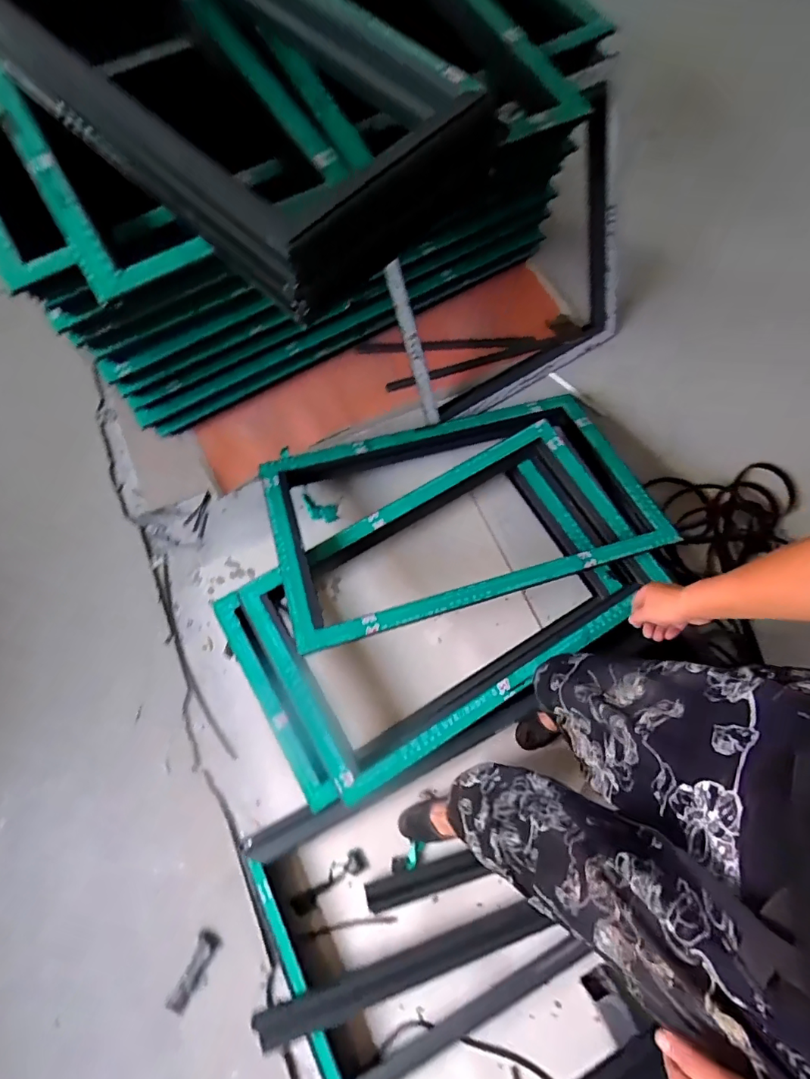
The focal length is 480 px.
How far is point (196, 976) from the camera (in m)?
1.092
